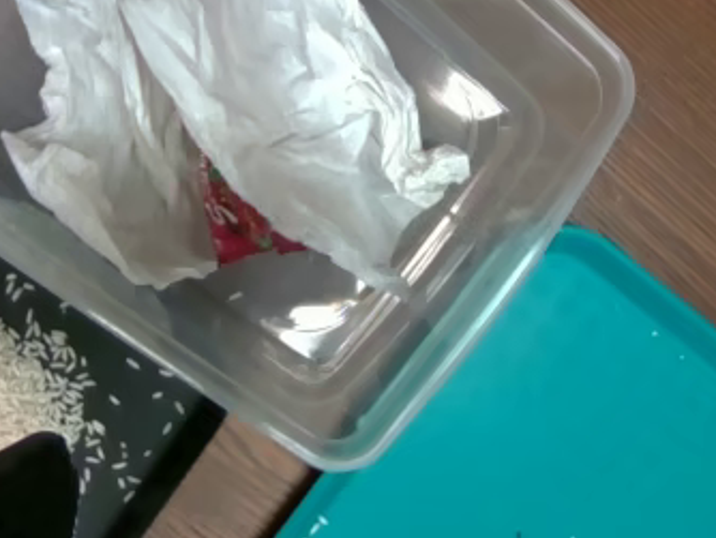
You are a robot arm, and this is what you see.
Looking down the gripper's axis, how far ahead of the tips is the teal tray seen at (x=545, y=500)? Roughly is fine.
8 inches.

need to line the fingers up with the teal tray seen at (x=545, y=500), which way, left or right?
Right.

